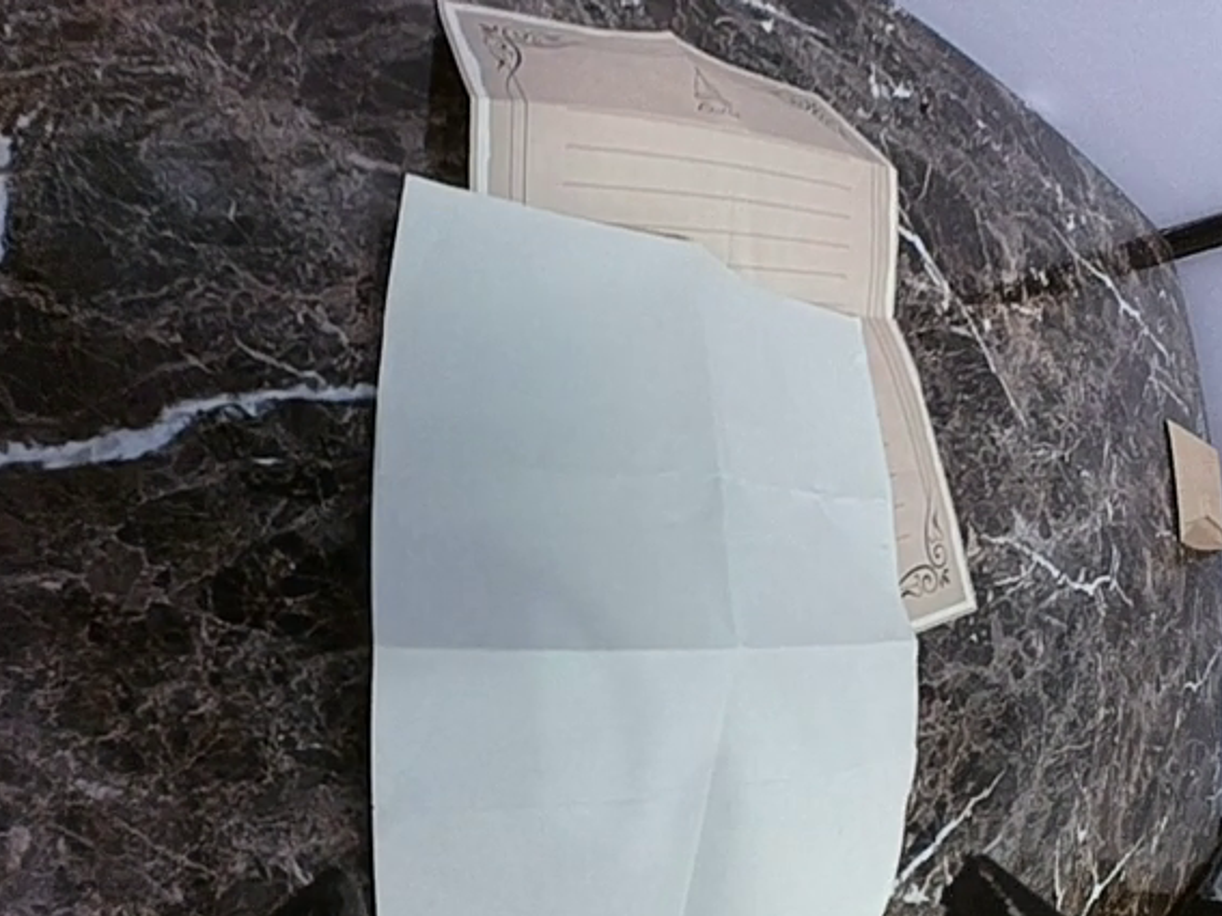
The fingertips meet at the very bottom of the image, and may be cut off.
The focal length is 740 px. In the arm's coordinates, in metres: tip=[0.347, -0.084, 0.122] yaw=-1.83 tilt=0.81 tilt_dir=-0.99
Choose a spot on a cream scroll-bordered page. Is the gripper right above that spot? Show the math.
Cream scroll-bordered page: pixel (632, 130)
Spot straight below the gripper: (443, 794)
Error right in the image: about 0.051 m
Error up in the image: about 0.198 m
Image right, in the arm's axes = (cos(yaw), sin(yaw)) = (cos(-1.83), sin(-1.83)) = (-0.256, -0.967)
Image up, in the arm's axes = (-sin(yaw), cos(yaw)) = (0.967, -0.256)
Move = error right * image right + error up * image up = 0.051 * (-0.256, -0.967) + 0.198 * (0.967, -0.256) = (0.178, -0.100) m
Goal = tip + move = (0.347, -0.084) + (0.178, -0.100) = (0.525, -0.184) m
Distance to move = sqrt(0.178^2 + (-0.100)^2) = 0.204 m
Lined up (within 0.02 m)? 0.204 >= 0.02, so no
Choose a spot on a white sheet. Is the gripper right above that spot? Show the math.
White sheet: pixel (647, 684)
Spot straight below the gripper: (443, 794)
Error right in the image: about 0.051 m
Error up in the image: about 0.027 m
Image right, in the arm's axes = (cos(yaw), sin(yaw)) = (cos(-1.83), sin(-1.83)) = (-0.256, -0.967)
Image up, in the arm's axes = (-sin(yaw), cos(yaw)) = (0.967, -0.256)
Move = error right * image right + error up * image up = 0.051 * (-0.256, -0.967) + 0.027 * (0.967, -0.256) = (0.013, -0.056) m
Goal = tip + move = (0.347, -0.084) + (0.013, -0.056) = (0.360, -0.140) m
Distance to move = sqrt(0.013^2 + (-0.056)^2) = 0.057 m
Lined up (within 0.02 m)? 0.057 >= 0.02, so no
